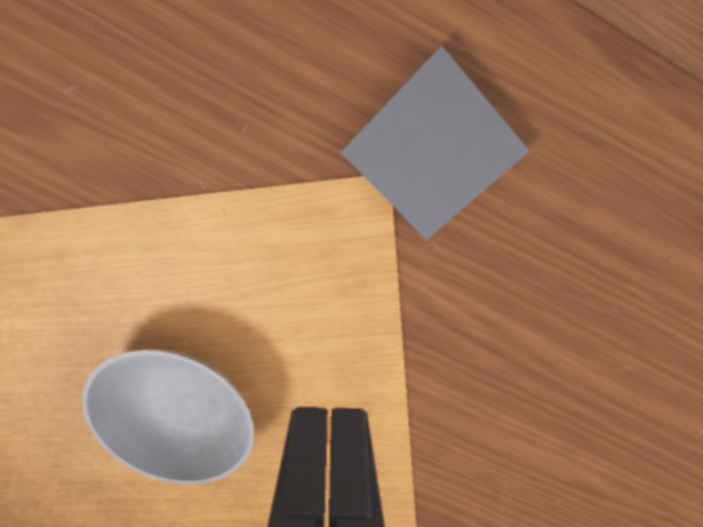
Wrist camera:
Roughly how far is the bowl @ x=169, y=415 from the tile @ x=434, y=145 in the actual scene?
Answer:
about 248 mm
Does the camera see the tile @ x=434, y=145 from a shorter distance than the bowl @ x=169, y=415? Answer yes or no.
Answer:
yes
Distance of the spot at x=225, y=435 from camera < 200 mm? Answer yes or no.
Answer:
no
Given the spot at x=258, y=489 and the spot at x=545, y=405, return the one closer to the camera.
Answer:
the spot at x=545, y=405
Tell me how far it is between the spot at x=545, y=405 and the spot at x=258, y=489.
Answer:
about 219 mm
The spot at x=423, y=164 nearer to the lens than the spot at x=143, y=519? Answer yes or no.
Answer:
yes
